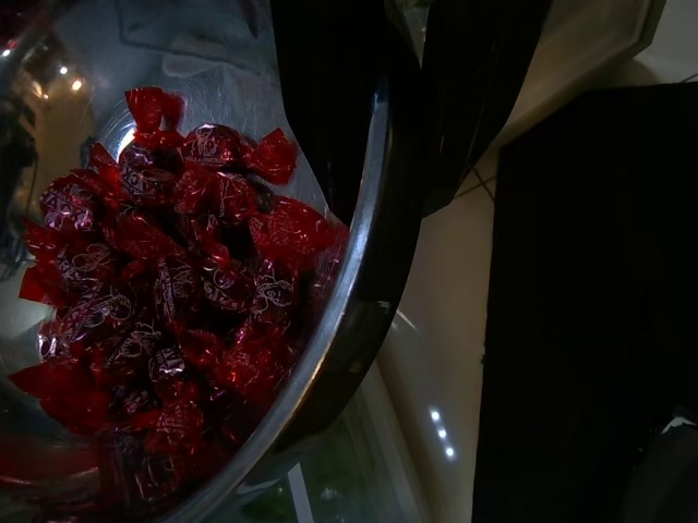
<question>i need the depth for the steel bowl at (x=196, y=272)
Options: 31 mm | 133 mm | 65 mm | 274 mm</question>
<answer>133 mm</answer>
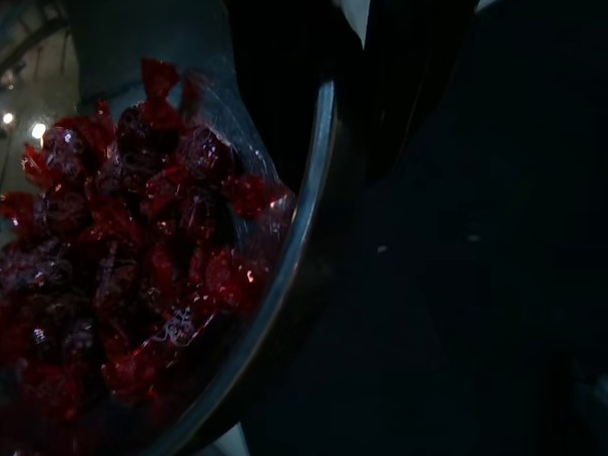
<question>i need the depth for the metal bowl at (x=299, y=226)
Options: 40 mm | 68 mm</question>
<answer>68 mm</answer>
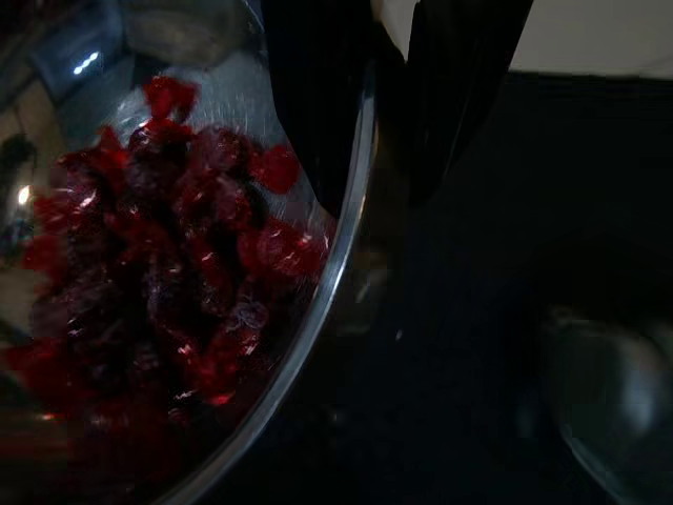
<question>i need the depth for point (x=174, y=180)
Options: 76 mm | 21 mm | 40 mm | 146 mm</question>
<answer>146 mm</answer>
